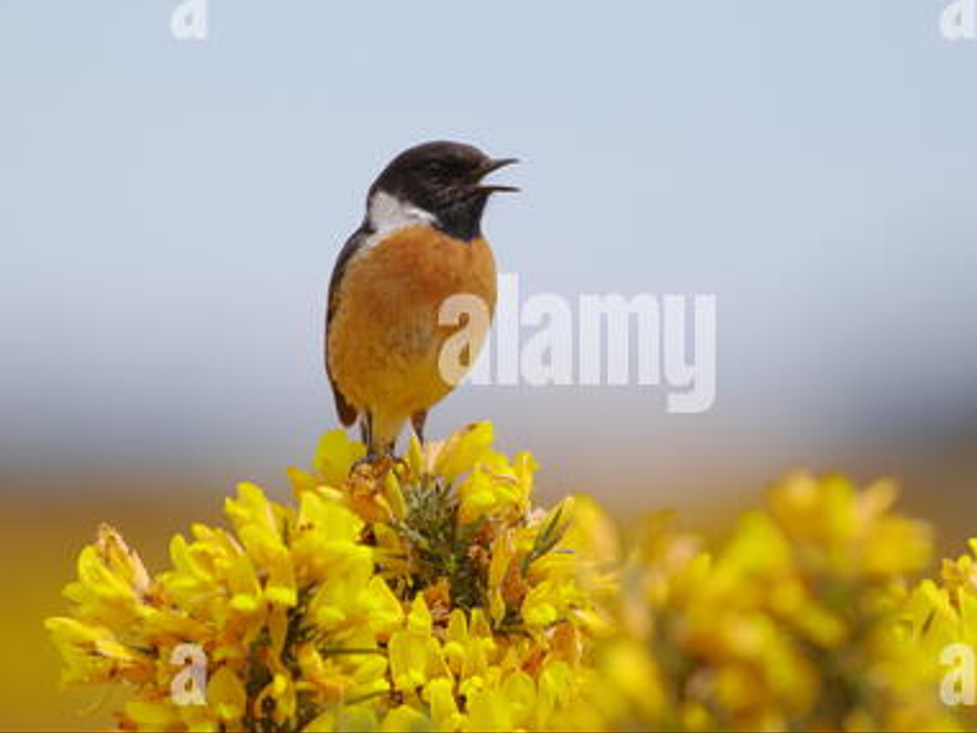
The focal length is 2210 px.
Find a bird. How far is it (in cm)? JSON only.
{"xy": [409, 288], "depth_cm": 67.6}
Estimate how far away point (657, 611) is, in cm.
35.1
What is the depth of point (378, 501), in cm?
45.4
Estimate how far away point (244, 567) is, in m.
0.41
